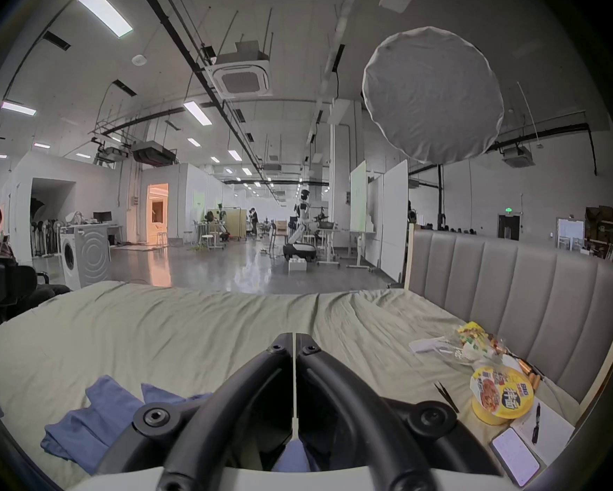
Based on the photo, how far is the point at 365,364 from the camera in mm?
454

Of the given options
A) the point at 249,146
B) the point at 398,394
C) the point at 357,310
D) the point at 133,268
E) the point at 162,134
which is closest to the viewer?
the point at 398,394

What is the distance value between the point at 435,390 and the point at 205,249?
236.35 inches

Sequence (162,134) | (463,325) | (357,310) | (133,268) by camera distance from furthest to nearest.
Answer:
(162,134), (133,268), (357,310), (463,325)

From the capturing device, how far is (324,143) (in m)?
6.697

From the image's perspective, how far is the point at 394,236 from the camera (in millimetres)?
2826

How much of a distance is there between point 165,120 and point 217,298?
7712 millimetres

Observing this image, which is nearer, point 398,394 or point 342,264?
point 398,394

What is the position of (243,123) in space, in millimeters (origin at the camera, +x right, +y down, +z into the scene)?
(-2325, -4672, 6388)

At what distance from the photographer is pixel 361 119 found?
223.55 inches

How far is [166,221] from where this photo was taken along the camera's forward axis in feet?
20.152

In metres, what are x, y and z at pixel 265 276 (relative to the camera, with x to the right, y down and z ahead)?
(-0.656, 0.503, 3.116)

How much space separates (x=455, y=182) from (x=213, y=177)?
9736mm

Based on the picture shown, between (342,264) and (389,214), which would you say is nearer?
(389,214)

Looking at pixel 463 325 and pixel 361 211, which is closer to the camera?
pixel 463 325

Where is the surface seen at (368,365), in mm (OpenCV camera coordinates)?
(168, 316, 452)

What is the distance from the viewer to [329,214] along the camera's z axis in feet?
20.141

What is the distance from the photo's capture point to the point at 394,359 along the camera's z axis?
0.465 m

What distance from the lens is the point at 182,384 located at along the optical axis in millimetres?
315

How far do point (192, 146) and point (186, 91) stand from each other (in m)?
3.376

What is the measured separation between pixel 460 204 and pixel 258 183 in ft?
26.101

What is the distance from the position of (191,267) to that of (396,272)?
367.0 centimetres

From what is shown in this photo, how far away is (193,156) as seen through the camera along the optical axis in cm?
660.5
